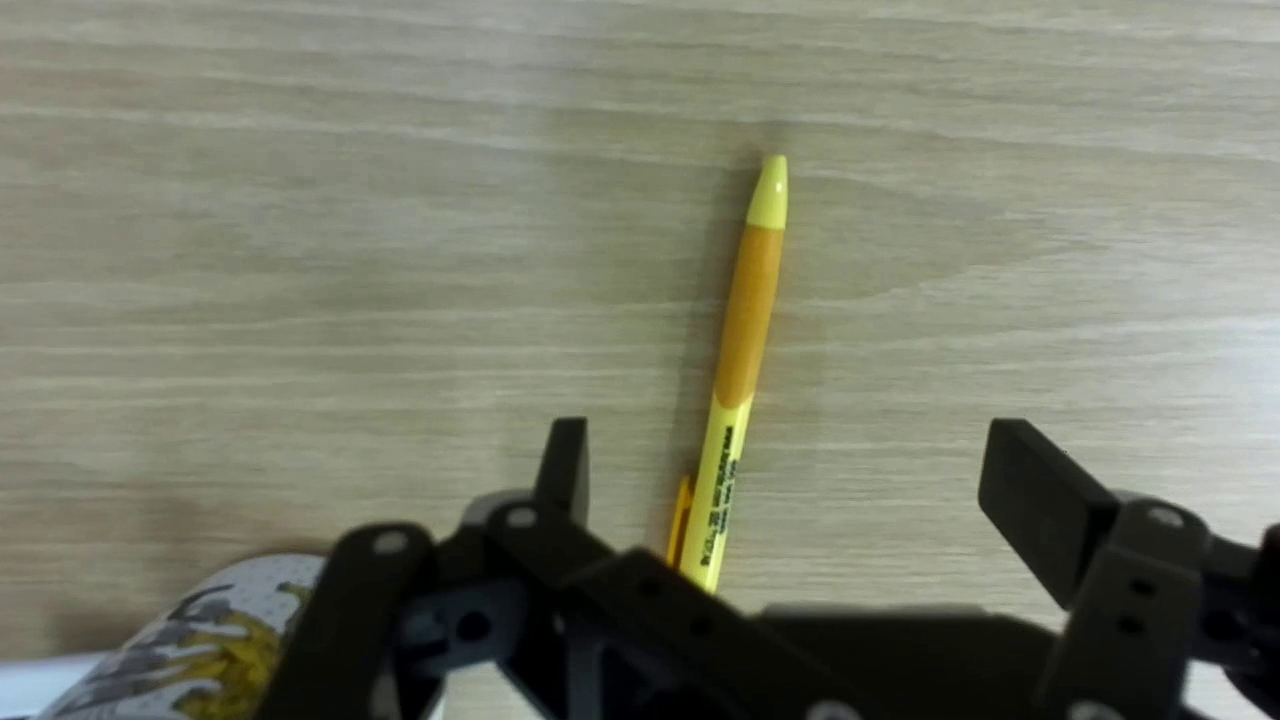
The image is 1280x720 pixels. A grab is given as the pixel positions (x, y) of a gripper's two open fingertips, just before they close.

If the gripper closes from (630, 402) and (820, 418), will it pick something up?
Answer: Yes

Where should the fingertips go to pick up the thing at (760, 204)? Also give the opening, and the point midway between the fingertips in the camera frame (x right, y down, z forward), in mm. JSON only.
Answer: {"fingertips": [[669, 365], [797, 383]], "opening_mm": 32, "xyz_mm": [22, 3, 183]}

